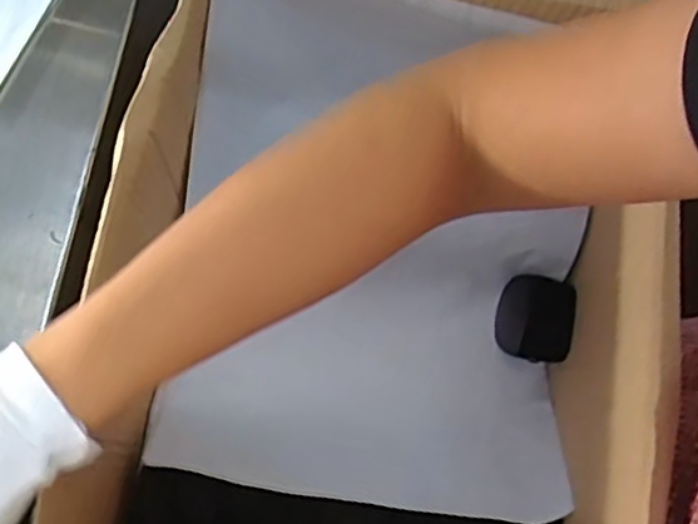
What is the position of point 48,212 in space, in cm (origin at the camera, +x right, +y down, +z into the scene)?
(-17.1, -2.8, 43.5)

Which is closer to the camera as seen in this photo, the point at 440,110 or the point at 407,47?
the point at 440,110

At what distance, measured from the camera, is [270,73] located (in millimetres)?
498

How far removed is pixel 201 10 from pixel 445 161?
0.213 m

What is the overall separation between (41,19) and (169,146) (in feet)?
0.348

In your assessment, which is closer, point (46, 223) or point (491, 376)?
point (46, 223)

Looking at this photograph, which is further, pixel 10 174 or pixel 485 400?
pixel 485 400

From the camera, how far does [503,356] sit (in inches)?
22.11

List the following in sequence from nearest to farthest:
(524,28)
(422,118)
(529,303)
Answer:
(422,118) → (524,28) → (529,303)

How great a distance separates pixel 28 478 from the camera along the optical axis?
26.4 centimetres

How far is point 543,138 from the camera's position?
30.7 centimetres

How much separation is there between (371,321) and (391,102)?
0.276 m

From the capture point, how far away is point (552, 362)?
0.549 metres

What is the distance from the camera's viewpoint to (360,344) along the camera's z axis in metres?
0.572

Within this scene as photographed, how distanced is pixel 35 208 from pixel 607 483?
357 millimetres

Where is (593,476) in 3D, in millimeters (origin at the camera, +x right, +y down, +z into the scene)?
(142, 125, 460)

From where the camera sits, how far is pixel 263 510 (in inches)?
18.50

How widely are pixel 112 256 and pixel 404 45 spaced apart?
226 mm

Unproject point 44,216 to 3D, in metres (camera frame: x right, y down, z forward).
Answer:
(-0.172, -0.026, 0.434)

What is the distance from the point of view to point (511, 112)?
310 mm

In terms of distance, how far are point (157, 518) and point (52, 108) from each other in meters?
0.253

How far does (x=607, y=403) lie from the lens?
45.6 centimetres

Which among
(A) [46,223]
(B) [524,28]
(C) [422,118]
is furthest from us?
(B) [524,28]
